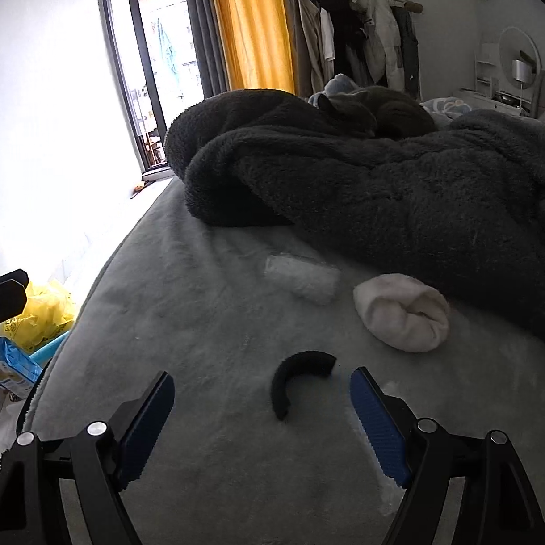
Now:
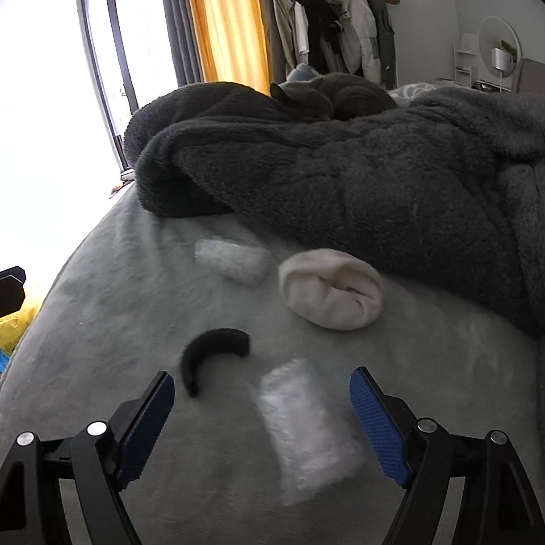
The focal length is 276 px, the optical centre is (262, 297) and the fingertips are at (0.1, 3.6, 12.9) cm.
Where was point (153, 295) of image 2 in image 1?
[218, 311]
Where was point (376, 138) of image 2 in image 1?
[431, 162]
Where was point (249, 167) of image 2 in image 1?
[316, 183]
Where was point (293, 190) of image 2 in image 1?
[361, 211]
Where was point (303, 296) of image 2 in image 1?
[386, 321]
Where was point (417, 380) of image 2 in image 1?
[474, 397]
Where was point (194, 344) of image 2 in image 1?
[283, 367]
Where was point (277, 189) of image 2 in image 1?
[345, 209]
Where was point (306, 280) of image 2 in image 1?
[389, 306]
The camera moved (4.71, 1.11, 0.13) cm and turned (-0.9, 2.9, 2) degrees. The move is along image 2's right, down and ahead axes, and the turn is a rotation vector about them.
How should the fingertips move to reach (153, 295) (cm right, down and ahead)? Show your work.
Match in image 1: (218, 311)
Lens distortion: too large to triangulate
Estimated depth ≈ 22.6 cm
Right of the camera ≈ -9.5 cm
Down from the camera ≈ -0.2 cm
Offset = (right, down, depth) - fingertips = (-9.5, -0.2, 22.6) - (0.1, 3.6, 12.9) = (-9.6, -3.8, 9.7) cm
Between the fingers? no
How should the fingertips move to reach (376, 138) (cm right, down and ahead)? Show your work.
Match in image 1: (431, 162)
Lens distortion: too large to triangulate
Estimated depth ≈ 23.7 cm
Right of the camera ≈ 12.1 cm
Down from the camera ≈ -16.9 cm
Offset = (right, down, depth) - fingertips = (12.1, -16.9, 23.7) - (0.1, 3.6, 12.9) = (12.0, -20.5, 10.8) cm
Between the fingers? no
